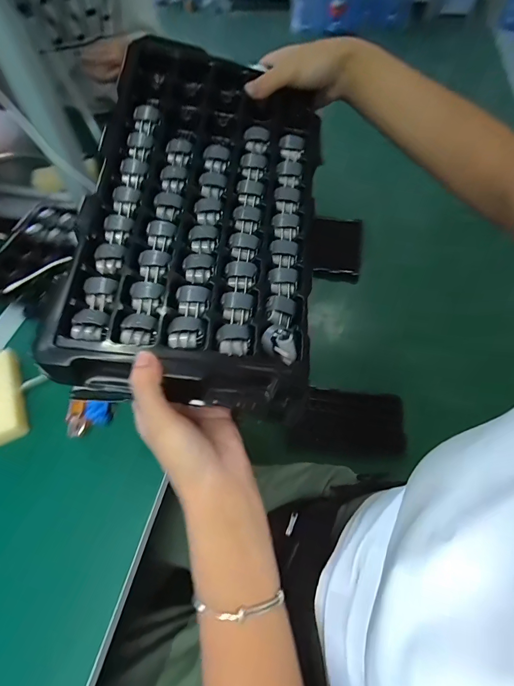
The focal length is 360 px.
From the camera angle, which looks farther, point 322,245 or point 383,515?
point 322,245

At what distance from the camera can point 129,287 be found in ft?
0.97

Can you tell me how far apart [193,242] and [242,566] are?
260 mm

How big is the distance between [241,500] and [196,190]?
0.902 feet

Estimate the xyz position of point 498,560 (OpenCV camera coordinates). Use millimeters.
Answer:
(132, 119, 197)

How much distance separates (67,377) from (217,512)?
0.15 metres

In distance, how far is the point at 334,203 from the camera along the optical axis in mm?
1565

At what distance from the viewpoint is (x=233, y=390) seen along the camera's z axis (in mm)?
286

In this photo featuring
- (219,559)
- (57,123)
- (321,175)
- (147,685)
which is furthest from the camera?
(321,175)

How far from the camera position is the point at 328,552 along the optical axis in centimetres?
44.9

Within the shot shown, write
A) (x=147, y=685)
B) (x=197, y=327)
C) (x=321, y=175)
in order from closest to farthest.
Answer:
1. (x=197, y=327)
2. (x=147, y=685)
3. (x=321, y=175)

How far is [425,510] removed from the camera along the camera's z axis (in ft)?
0.90

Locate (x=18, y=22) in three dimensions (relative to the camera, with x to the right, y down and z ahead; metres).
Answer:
(-0.292, -0.393, 0.442)

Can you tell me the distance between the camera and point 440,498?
10.64 inches

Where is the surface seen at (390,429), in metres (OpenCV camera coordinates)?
(0.421, 0.271, 1.134)

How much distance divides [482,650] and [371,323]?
1.83 metres

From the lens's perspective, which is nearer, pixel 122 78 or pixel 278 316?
pixel 278 316

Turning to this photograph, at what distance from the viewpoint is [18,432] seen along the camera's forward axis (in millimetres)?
436

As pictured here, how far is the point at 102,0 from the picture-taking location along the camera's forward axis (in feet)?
2.69

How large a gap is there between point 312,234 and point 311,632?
1576 mm

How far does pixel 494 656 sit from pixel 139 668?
0.46 metres

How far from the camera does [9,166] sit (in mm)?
835
